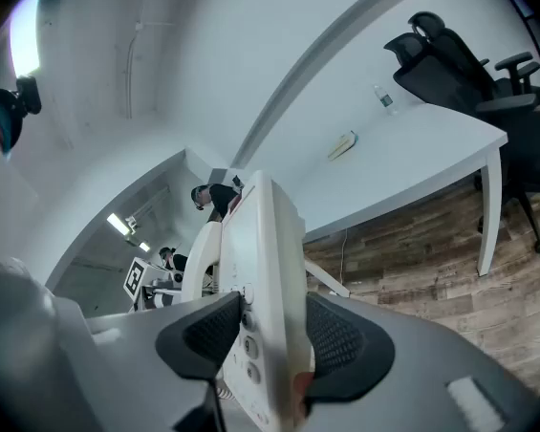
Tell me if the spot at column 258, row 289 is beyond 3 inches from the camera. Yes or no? Yes.
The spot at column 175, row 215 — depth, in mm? Approx. 4469 millimetres.
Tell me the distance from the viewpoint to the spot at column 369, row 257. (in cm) Approx. 98.7 centimetres.
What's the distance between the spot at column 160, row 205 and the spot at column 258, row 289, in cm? Approx. 540.3 centimetres.
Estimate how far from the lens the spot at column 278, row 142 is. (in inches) Approx. 58.6 inches.
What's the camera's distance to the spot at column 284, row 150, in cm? Approx. 151.4 centimetres.
